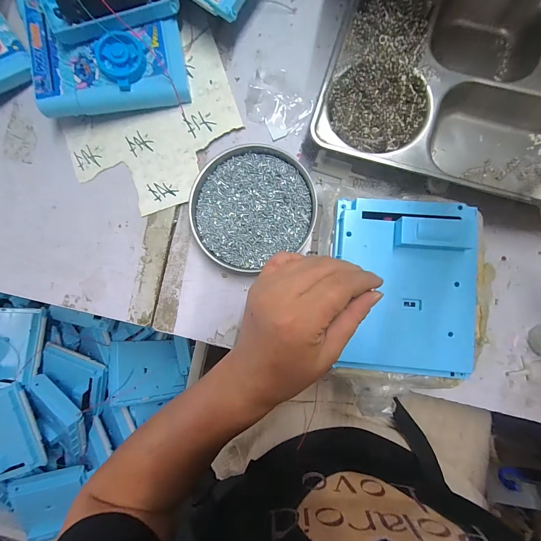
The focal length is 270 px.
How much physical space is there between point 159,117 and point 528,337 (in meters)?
0.48

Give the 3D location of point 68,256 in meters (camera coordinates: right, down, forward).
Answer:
(-0.245, -0.017, 0.334)

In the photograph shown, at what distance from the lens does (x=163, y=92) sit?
308mm

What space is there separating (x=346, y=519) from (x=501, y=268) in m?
0.29

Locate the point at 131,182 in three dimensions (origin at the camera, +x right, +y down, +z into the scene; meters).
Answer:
(-0.166, -0.105, 0.327)

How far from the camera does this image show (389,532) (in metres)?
0.17

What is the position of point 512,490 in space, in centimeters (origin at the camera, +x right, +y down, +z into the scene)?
(46.1, 41.9, 52.4)

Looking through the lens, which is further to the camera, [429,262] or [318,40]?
[318,40]

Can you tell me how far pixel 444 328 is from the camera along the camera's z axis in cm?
24.2

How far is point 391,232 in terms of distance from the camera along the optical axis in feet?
0.82

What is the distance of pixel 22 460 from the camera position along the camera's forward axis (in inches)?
20.38

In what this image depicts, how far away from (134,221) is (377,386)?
12.86 inches

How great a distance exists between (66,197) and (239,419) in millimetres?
332

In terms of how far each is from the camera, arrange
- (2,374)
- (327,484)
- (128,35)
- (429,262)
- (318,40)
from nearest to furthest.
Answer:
(327,484) → (429,262) → (128,35) → (318,40) → (2,374)

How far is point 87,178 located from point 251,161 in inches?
8.01

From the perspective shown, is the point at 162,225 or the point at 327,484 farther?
the point at 162,225

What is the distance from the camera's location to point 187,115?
1.062ft

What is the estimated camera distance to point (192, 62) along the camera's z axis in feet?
1.07

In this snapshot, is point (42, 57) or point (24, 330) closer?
point (42, 57)

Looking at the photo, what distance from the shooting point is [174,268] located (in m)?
0.33

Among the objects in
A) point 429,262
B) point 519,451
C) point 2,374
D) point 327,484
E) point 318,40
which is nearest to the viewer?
point 327,484

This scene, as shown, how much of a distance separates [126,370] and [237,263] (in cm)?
42.2

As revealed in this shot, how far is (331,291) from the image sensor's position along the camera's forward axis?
17.3 centimetres
